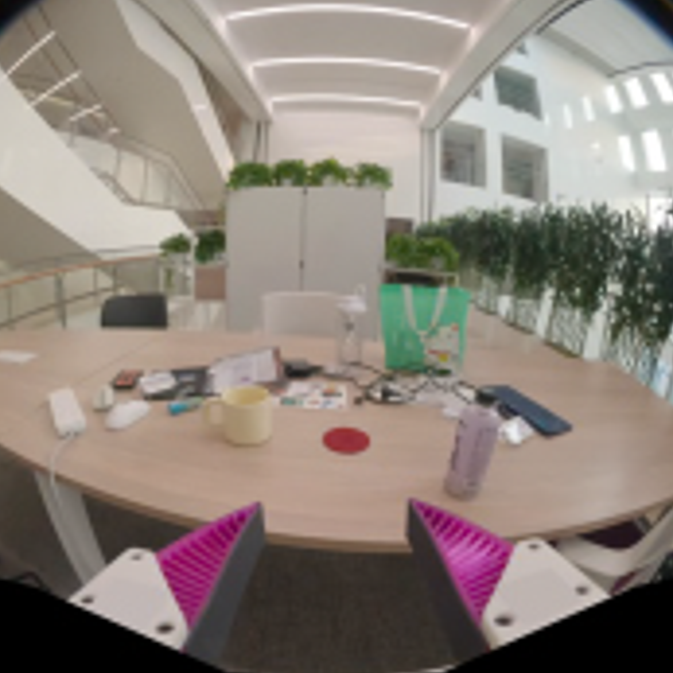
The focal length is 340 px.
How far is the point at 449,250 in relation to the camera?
335.7 cm

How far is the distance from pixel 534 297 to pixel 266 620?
12.922ft

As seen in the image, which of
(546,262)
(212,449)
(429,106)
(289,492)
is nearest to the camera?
(289,492)

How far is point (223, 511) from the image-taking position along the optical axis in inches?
16.10

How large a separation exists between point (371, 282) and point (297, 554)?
2.54 m

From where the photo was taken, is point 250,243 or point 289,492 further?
point 250,243

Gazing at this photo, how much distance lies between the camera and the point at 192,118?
14.381ft

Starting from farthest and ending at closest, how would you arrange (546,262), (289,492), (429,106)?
(429,106) → (546,262) → (289,492)

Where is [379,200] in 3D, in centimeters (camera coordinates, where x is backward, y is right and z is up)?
(-310.8, 40.9, 133.4)

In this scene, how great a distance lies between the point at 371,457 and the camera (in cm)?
56.9

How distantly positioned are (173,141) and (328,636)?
6708 millimetres

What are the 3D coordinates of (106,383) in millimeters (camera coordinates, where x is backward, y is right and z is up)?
(-809, -662, -115)

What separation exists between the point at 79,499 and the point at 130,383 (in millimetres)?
365

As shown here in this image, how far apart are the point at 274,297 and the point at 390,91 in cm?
710.7

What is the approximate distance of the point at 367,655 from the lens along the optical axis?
815mm

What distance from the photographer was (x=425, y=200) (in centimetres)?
708.5

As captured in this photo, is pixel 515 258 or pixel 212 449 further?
pixel 515 258

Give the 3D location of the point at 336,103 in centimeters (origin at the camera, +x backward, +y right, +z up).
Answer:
(-659.5, -0.1, 556.5)

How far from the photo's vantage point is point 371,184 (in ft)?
10.46

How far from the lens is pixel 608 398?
86.2 cm

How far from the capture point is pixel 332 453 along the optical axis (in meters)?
0.58

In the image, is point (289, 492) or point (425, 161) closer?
point (289, 492)

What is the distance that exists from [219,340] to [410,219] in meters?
6.86
